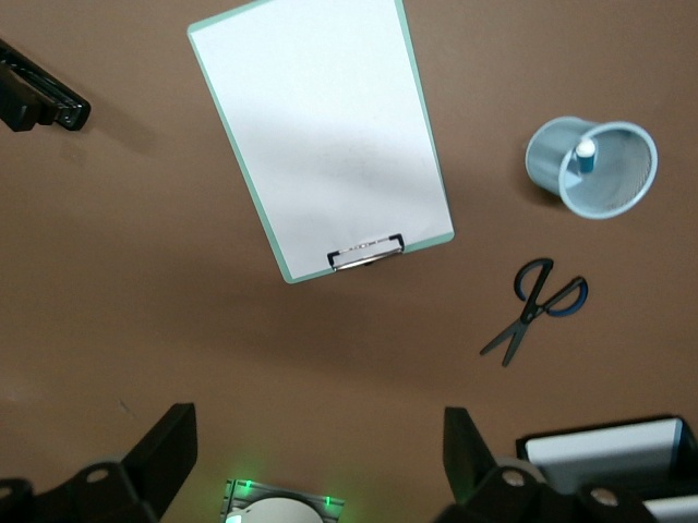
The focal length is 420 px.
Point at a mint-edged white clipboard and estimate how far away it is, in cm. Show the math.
Position in the image: (313, 78)
Edge pixels: (234, 152), (423, 102)
Span in the image = √((423 - 234)² + (152 - 102)²) = 196 px
Physical span ≈ 22.0 cm
Distance from the camera = focal length × physical span / span in the image = 420 × 22.0 / 196 = 47.1 cm
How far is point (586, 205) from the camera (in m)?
0.431
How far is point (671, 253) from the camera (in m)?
0.520
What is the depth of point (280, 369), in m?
0.599
